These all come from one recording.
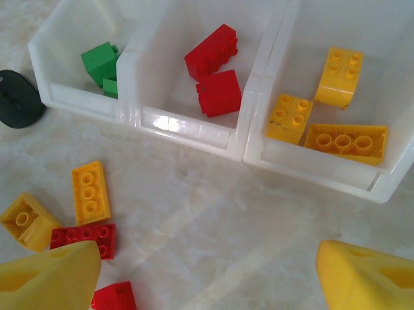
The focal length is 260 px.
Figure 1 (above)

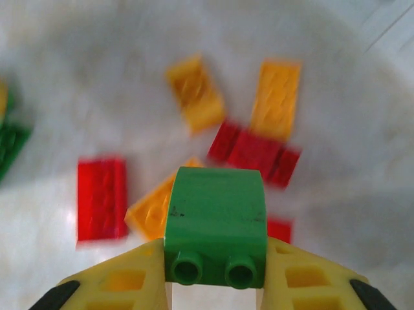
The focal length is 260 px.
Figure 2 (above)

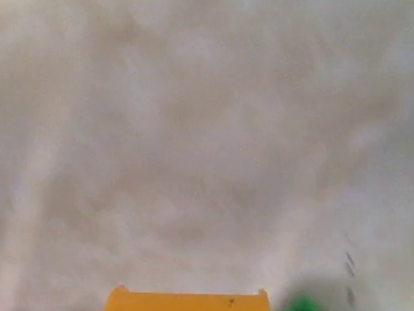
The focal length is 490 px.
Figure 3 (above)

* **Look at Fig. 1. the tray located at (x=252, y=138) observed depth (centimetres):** 22
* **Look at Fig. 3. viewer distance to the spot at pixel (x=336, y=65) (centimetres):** 21
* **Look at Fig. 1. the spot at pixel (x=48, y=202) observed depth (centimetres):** 28
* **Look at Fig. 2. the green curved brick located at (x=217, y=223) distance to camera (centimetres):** 8
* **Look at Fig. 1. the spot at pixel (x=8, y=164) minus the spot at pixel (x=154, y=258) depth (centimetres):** 7
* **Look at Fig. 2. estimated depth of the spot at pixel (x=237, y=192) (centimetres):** 9
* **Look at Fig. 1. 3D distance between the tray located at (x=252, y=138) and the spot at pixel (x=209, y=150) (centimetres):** 4
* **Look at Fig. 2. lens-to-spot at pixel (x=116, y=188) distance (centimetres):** 19
